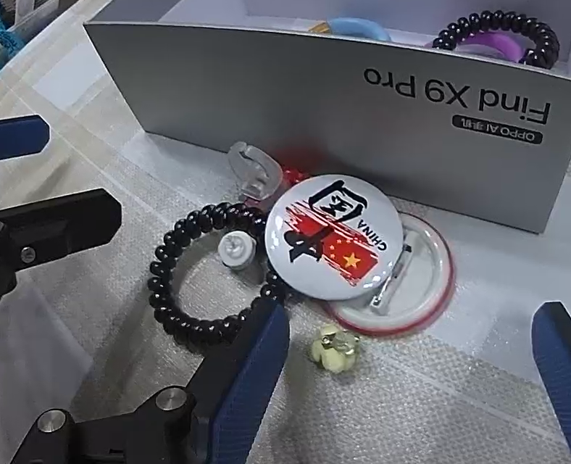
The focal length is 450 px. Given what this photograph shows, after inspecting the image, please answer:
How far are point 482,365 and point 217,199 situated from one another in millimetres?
111

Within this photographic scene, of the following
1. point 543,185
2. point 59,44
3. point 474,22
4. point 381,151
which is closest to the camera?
point 543,185

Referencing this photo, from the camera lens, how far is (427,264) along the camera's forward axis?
0.429 feet

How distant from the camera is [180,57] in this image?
141 millimetres

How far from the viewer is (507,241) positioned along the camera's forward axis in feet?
0.421

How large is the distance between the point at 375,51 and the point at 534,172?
0.053m

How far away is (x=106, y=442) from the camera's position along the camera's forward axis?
0.077 meters

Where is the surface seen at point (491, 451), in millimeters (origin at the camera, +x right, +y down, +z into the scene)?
(50, 60, 100)

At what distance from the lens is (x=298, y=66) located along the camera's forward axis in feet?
0.382

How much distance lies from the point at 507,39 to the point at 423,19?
0.146 feet

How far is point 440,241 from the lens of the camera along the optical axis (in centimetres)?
13.2

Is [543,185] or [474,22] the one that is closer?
[543,185]

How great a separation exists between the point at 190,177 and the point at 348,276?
86 mm

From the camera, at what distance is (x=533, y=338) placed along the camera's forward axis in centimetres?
10.3

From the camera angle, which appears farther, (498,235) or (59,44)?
(59,44)

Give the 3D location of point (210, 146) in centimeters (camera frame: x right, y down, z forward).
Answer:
(-3.2, -3.5, 18.5)

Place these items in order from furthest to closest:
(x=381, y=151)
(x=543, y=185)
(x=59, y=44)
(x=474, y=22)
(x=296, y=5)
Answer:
1. (x=59, y=44)
2. (x=296, y=5)
3. (x=474, y=22)
4. (x=381, y=151)
5. (x=543, y=185)

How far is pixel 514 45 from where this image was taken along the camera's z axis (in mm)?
147

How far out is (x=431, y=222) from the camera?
0.140 m

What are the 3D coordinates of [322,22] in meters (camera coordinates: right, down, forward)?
(0.014, -0.100, 0.199)

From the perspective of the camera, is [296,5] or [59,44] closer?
[296,5]

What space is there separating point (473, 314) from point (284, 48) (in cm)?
9.3

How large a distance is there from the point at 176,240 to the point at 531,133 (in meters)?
0.118
